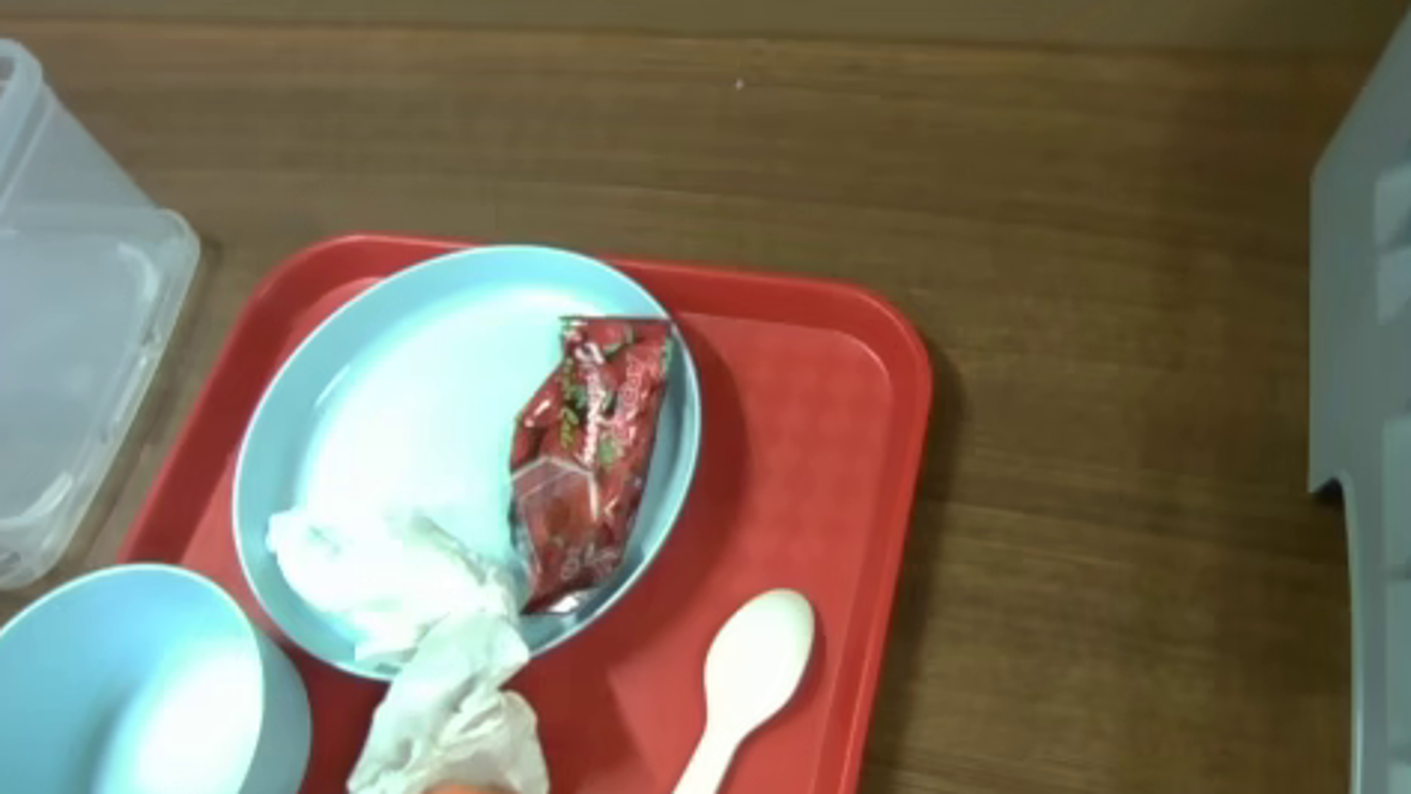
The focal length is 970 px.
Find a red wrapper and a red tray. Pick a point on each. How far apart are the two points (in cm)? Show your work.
Red wrapper: at (589, 419), depth ≈ 36.4 cm
Red tray: at (809, 353), depth ≈ 38.5 cm
Gap across the image ≈ 8.7 cm
Depth gap = 38.5 - 36.4 = 2.1 cm
Straight-line distance = √(gap across the image² + depth gap²) = √(8.7² + 2.1²) = 8.9 cm
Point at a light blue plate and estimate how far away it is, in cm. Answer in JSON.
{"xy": [398, 395], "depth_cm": 40.0}
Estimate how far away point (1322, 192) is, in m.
0.377
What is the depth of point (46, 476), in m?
0.390
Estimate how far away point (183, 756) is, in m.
0.350
